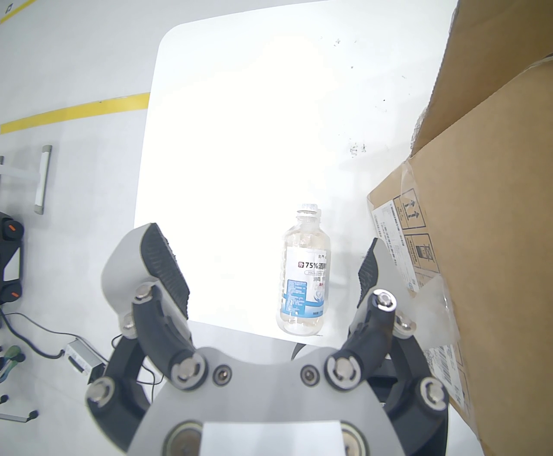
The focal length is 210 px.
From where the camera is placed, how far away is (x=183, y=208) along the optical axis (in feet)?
1.257

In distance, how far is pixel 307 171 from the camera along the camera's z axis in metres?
0.337

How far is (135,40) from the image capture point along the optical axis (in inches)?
46.68

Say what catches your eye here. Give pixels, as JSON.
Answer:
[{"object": "clear bottle", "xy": [304, 277]}, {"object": "box", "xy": [476, 223]}]

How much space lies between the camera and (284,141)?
0.348 meters

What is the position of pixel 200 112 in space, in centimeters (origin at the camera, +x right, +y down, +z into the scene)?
(-13.1, -22.2, 38.5)

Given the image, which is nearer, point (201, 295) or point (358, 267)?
point (358, 267)

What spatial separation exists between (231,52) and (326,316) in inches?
19.85

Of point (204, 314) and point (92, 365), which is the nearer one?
point (204, 314)

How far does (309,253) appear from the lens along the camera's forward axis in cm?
27.0

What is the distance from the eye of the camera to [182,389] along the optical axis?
0.176ft

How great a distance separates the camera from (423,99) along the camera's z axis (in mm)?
301

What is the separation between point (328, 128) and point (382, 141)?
86 mm

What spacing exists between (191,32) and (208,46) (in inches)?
2.43

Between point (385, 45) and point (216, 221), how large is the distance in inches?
16.06

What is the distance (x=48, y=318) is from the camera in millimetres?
1230

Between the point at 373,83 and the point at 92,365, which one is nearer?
the point at 373,83

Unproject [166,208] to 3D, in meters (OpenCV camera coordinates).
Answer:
(-0.196, -0.040, 0.391)
